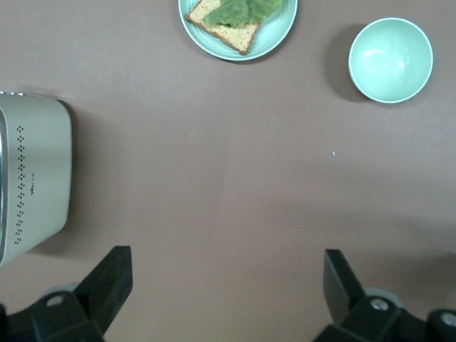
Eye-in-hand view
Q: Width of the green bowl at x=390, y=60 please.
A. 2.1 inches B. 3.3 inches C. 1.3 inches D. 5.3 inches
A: D.
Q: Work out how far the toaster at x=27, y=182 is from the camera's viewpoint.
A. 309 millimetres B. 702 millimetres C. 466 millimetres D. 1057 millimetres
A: C.
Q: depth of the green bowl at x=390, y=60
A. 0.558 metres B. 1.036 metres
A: A.
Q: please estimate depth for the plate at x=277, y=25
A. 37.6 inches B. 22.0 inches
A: B.
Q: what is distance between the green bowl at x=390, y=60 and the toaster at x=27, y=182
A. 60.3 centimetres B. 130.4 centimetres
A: A.
